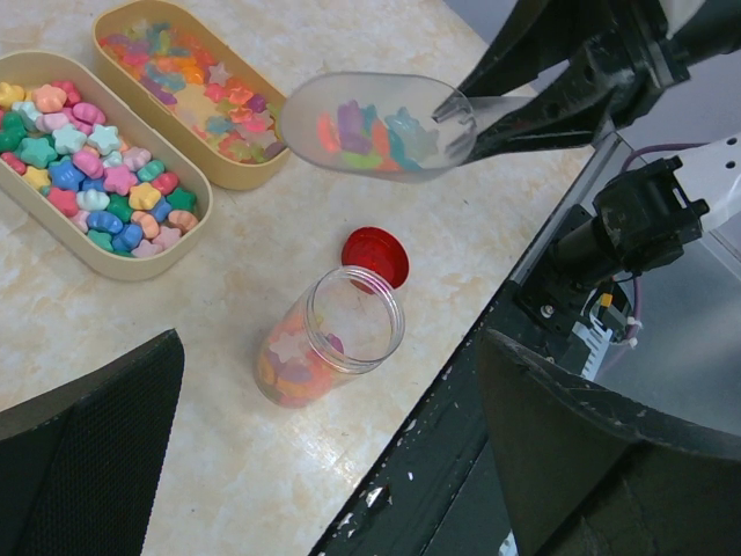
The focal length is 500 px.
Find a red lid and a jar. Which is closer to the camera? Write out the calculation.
Red lid: pixel (373, 251), depth ≈ 46.6 cm
Jar: pixel (336, 336), depth ≈ 29.6 cm
Compare the depths: 29.6 < 46.6
Closer to the camera: jar
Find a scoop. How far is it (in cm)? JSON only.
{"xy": [387, 126], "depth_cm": 25.8}
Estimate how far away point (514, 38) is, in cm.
25.3
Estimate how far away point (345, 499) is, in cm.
36.5
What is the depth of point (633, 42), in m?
0.200
